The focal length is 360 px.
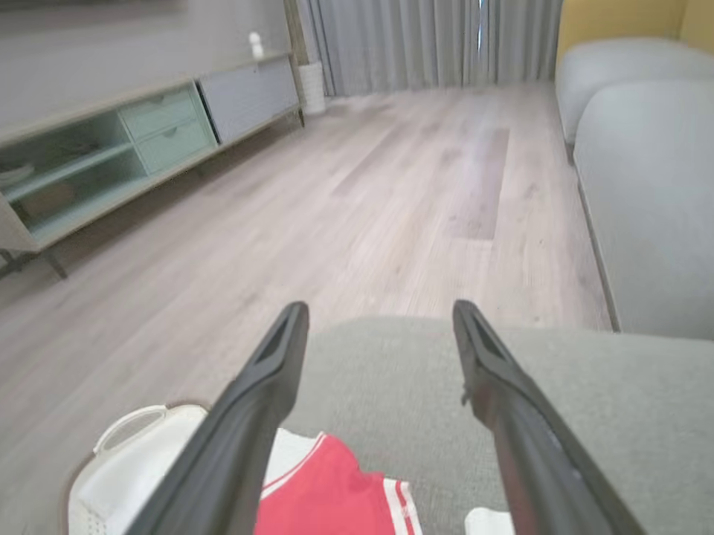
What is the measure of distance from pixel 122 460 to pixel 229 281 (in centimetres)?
67.2

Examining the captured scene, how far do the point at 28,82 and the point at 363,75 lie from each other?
8.427 feet

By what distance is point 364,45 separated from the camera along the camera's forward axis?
3276 mm

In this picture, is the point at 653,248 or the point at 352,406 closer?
the point at 352,406

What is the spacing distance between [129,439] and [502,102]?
275.2 centimetres

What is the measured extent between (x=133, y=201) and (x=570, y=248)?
6.729 ft

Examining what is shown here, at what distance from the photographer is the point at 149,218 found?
1.746 m

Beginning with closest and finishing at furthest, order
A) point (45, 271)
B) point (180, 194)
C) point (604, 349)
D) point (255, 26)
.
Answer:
point (604, 349) → point (45, 271) → point (180, 194) → point (255, 26)

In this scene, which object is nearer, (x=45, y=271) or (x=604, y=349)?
(x=604, y=349)

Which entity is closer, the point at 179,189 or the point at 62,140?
the point at 62,140

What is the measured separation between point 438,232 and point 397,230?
0.471 feet

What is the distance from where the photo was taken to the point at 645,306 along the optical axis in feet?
1.732

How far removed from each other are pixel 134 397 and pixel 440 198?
116.9 centimetres

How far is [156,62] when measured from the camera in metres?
2.036

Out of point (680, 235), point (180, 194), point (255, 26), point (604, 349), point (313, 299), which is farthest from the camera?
point (255, 26)

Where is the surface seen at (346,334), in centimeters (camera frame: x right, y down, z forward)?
(-1.1, 7.3, 39.6)

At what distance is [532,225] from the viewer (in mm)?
1161

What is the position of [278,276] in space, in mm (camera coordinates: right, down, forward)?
(-246, 28, 1163)

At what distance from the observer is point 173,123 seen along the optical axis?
1755mm

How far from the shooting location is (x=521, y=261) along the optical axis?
1.019 metres

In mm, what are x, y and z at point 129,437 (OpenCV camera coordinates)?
(-369, 276, 588)

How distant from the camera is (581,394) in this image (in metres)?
0.263

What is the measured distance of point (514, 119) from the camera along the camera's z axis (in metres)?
2.138
